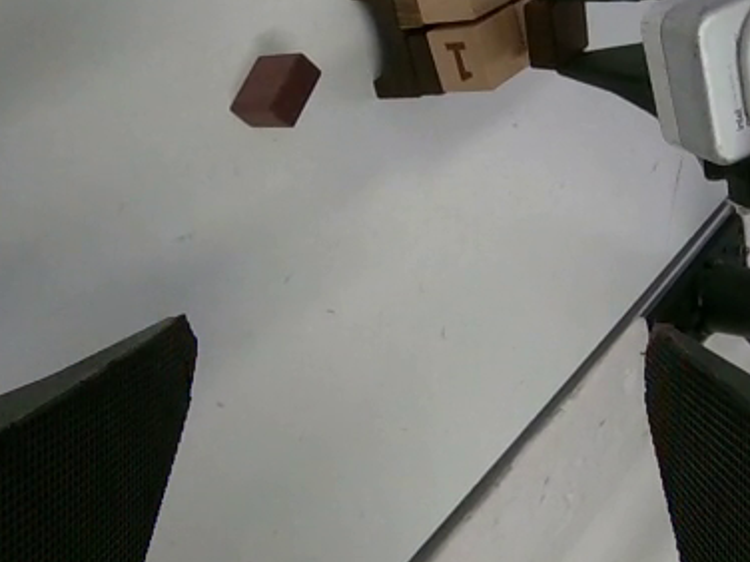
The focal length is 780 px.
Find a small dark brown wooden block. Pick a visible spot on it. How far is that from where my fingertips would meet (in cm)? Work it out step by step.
Where the fingertips would meet: pixel (414, 335), depth ~ 14.9 cm
Small dark brown wooden block: pixel (557, 36), depth ~ 33.8 cm
Forward = object depth - fingertip depth = 33.8 - 14.9 = 18.9 cm
Right of the fingertips ~ 5.4 cm
Down from the fingertips ~ -10.7 cm
Straight-line distance = sqrt(forward**2 + right**2 + down**2) = sqrt(18.9**2 + 5.4**2 + (-10.7)**2) = 22.4 cm
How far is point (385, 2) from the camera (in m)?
0.37
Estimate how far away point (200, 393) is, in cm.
33.6
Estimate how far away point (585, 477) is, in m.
0.59
